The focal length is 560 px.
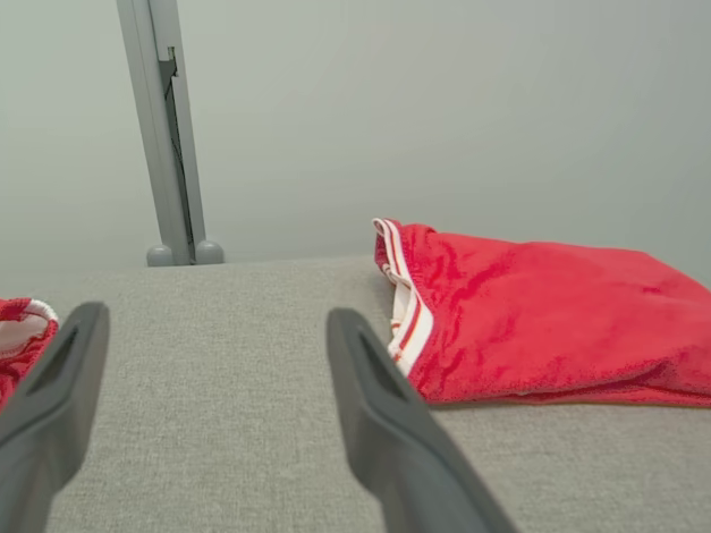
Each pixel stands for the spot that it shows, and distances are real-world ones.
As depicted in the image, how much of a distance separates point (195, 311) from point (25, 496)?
0.344m

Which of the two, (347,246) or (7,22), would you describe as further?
(347,246)

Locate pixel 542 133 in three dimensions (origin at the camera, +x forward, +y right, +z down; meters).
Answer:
(0.729, 0.215, -0.157)

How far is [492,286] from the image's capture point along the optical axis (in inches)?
14.94

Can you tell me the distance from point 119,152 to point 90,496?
527 millimetres

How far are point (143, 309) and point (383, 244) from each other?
185mm

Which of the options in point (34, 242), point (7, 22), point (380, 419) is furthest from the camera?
point (34, 242)

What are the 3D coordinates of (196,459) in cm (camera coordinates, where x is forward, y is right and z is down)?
(27.2, -8.0, 10.0)

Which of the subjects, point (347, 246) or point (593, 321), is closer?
point (593, 321)

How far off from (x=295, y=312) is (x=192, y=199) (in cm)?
38.3

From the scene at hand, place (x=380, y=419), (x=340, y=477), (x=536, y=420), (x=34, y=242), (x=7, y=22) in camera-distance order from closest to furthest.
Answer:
1. (x=380, y=419)
2. (x=340, y=477)
3. (x=536, y=420)
4. (x=7, y=22)
5. (x=34, y=242)

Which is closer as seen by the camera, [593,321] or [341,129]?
[593,321]

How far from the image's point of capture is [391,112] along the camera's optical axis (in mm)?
695

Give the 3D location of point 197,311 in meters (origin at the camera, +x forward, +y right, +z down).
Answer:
(0.397, -0.116, 0.033)

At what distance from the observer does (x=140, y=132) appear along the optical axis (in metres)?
0.664

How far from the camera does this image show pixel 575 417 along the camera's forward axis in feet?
1.060

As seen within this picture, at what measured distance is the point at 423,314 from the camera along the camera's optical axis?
334 mm

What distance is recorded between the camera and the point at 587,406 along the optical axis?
33.2 cm

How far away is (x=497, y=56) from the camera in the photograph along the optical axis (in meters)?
0.680

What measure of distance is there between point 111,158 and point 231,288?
35.8 centimetres

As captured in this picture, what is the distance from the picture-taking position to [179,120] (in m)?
0.671

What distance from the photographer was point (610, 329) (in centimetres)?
35.2

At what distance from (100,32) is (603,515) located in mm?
648
